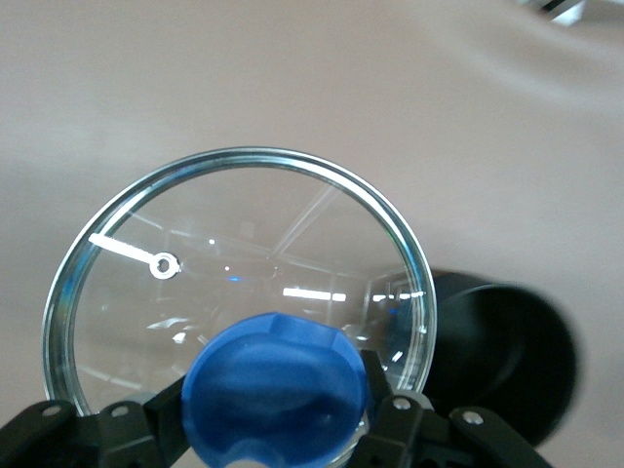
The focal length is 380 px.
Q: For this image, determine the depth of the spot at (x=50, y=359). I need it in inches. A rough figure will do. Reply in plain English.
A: Looking through the camera, the spot at (x=50, y=359) is about 7 in away.
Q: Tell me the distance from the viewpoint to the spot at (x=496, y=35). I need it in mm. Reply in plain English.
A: The distance between the lens and the spot at (x=496, y=35) is 392 mm.
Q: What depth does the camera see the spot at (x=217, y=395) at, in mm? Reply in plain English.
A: Looking through the camera, the spot at (x=217, y=395) is about 121 mm away.
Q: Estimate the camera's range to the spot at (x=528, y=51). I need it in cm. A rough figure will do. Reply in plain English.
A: Looking through the camera, the spot at (x=528, y=51) is about 40 cm away.
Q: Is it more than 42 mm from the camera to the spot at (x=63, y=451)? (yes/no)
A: yes
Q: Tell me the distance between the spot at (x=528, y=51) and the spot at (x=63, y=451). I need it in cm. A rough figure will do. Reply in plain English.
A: The spot at (x=528, y=51) and the spot at (x=63, y=451) are 49 cm apart.
